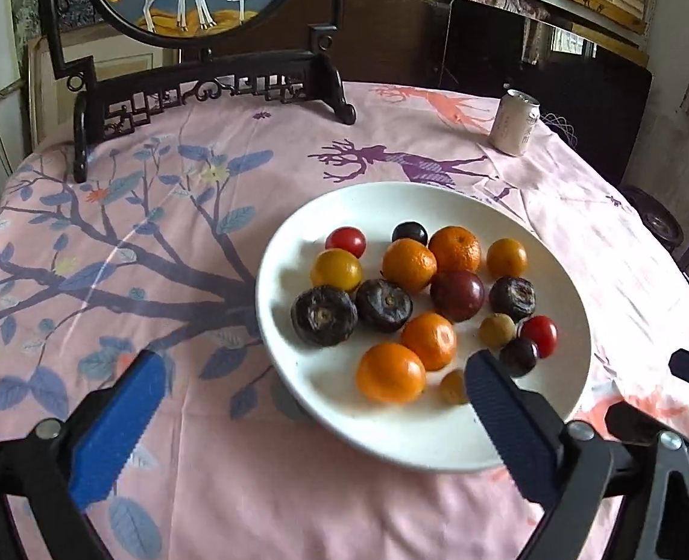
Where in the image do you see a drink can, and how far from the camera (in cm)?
(513, 123), 46.6 cm

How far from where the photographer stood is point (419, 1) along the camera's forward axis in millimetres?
910

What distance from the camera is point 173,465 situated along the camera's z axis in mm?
179

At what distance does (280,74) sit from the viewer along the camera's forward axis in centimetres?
47.3

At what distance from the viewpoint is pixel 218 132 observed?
0.430 meters

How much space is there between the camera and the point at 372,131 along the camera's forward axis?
48.7 cm

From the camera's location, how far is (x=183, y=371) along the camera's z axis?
221 mm

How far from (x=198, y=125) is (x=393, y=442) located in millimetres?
451

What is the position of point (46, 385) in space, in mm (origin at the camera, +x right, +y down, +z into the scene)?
(-205, 81, 189)

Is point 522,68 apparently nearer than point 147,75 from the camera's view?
No

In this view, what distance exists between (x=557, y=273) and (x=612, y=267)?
0.136 m

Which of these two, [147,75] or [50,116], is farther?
[50,116]

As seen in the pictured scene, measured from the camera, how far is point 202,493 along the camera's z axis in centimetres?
17.1

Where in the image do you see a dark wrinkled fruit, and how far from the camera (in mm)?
(323, 316), 229 mm

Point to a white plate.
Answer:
[290,250]

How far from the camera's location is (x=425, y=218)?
33.8 centimetres

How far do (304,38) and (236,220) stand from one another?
951 millimetres

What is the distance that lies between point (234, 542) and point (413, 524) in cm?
9.9

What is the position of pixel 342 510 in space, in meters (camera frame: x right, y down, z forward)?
(0.002, 0.130, 0.179)

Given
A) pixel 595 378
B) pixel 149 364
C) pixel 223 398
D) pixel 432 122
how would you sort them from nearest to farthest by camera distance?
1. pixel 149 364
2. pixel 223 398
3. pixel 595 378
4. pixel 432 122
